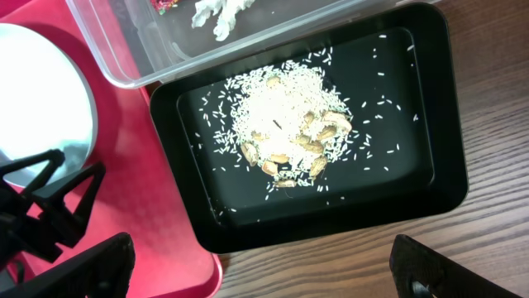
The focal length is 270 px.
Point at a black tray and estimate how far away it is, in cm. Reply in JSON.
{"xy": [375, 197], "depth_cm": 28.8}
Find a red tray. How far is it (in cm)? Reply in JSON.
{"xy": [138, 208], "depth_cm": 33.1}
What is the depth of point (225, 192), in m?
0.310
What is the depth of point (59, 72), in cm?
29.7
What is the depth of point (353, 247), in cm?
30.6
